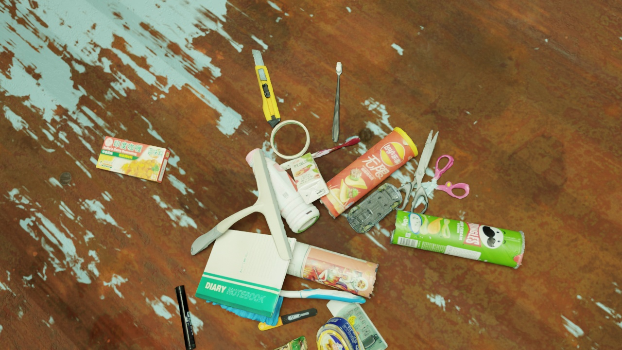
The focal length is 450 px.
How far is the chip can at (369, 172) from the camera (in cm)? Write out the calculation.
Opposite edges: (323, 204), (410, 137)
Real size across the line of sight ≈ 22.1 cm
Size in the image = √((410 − 323)² + (204 − 137)²) = 110 px
Depth = focal length × real size ÷ size in the image = 450 × 22.1 ÷ 110 = 90.4 cm
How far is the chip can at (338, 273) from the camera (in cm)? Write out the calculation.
Opposite edges: (291, 259), (374, 283)
Real size across the line of sight ≈ 17.1 cm
Size in the image = √((374 − 291)² + (283 − 259)²) = 86 px
Depth = focal length × real size ÷ size in the image = 450 × 17.1 ÷ 86 = 89.5 cm
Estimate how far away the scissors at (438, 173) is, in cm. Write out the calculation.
Opposite edges: (399, 208), (469, 191)
Real size across the line of sight ≈ 14.6 cm
Size in the image = √((469 − 399)² + (208 − 191)²) = 72 px
Depth = focal length × real size ÷ size in the image = 450 × 14.6 ÷ 72 = 91.2 cm
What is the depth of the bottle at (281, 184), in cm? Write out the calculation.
Opposite edges: (251, 150), (309, 227)
Real size across the line of sight ≈ 20.0 cm
Size in the image = √((309 − 251)² + (227 − 150)²) = 96 px
Depth = focal length × real size ÷ size in the image = 450 × 20.0 ÷ 96 = 93.8 cm
